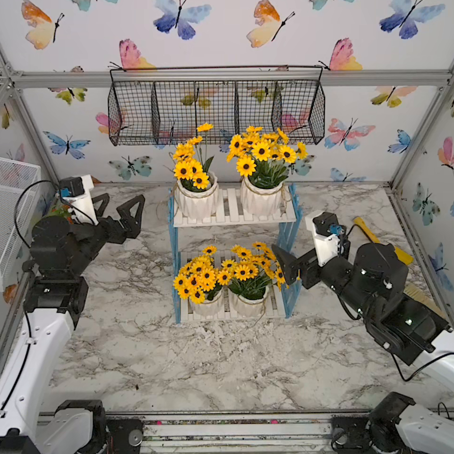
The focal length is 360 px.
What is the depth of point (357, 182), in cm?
126.7
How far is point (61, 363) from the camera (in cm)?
85.8
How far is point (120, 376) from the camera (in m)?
0.84
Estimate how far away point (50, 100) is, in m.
1.02
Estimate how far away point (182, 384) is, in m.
0.83
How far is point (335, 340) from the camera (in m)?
0.90
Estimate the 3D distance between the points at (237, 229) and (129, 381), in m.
0.53
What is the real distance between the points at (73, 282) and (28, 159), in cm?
66.9
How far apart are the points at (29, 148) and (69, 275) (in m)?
0.68
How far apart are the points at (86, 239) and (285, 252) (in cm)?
35.5
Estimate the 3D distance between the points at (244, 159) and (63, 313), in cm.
42.0
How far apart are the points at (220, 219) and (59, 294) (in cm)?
36.2
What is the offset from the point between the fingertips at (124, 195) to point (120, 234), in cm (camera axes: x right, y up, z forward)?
0.8, -7.6, -6.8
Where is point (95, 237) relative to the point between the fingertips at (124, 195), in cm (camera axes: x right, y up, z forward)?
-3.3, -8.2, -8.9
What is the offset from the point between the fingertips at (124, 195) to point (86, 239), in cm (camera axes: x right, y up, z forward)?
-4.4, -8.4, -10.0
